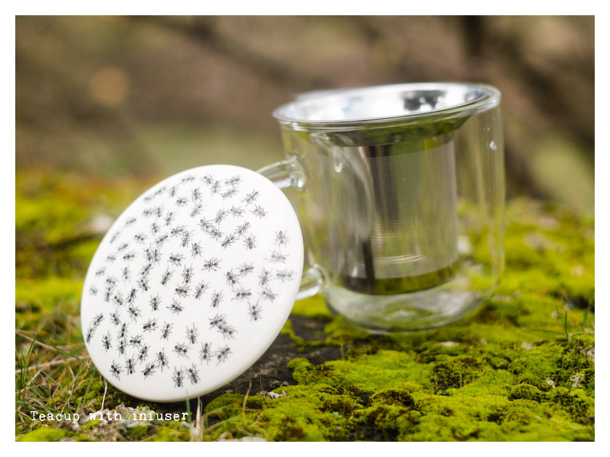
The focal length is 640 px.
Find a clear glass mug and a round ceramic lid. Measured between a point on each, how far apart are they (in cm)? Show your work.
Clear glass mug: pixel (398, 200), depth ≈ 24.6 cm
Round ceramic lid: pixel (192, 284), depth ≈ 22.2 cm
Difference in the image plane ≈ 8.0 cm
Depth difference = 24.6 - 22.2 = 2.4 cm
Distance = √(difference in the image plane² + depth difference²) = √(8.0² + 2.4²) = 8.4 cm
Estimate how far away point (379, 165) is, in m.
0.243
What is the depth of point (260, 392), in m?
0.229
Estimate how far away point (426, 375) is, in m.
0.234
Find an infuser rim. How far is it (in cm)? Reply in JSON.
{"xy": [382, 93], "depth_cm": 29.4}
